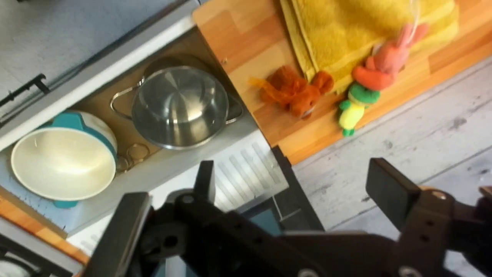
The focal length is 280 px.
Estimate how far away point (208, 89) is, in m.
0.398
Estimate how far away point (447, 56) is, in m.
0.362
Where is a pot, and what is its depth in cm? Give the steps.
Pixel: (180, 108)
Edge pixels: (142, 136), (212, 74)
Span in pixels = √((212 − 142)² + (136 − 74)²) = 94 px
Actual span ≈ 13.3 cm
Distance = focal length × actual span / span in pixels = 280 × 13.3 / 94 = 39.6 cm
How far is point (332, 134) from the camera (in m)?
0.393
